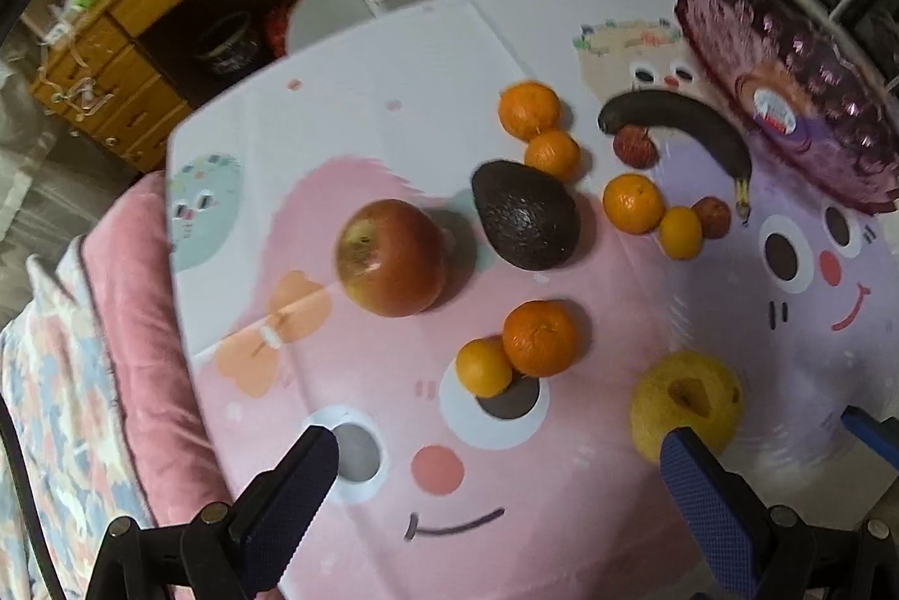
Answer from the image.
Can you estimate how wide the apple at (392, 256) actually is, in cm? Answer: 6.5 centimetres
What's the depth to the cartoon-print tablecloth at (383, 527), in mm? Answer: 230 millimetres
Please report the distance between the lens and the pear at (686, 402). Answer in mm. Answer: 195 millimetres
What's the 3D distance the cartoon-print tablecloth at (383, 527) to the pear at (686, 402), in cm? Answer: 20.6 centimetres
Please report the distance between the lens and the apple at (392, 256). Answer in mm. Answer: 201 millimetres
